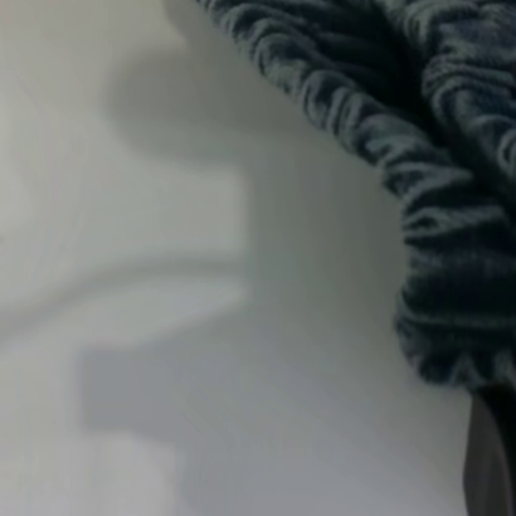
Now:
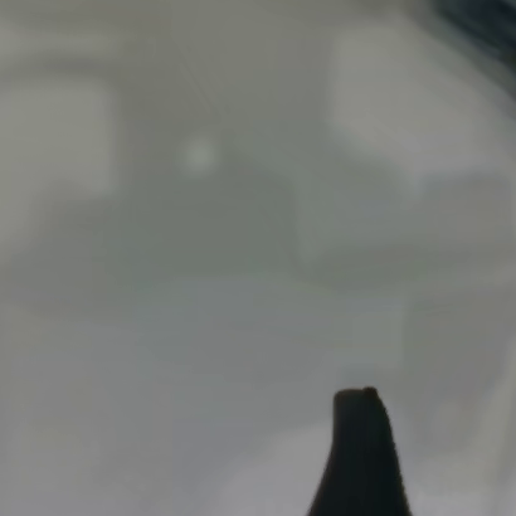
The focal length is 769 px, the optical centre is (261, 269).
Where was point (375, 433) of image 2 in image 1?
on the gripper
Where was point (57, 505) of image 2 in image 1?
out of view
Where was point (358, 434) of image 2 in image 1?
on the gripper
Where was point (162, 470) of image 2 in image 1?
out of view
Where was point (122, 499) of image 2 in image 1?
out of view
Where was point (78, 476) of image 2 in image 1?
out of view
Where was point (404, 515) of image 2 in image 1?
on the gripper
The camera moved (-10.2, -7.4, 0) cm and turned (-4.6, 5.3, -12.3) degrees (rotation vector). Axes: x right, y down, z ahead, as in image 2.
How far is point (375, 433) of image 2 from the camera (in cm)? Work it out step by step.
Same point in image 1: it moves with the camera, so can't triangulate
Depth by eye ≈ 11.0 cm
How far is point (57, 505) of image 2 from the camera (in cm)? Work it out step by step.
Same point in image 1: out of view, so can't triangulate
Depth by eye ≈ 16.4 cm
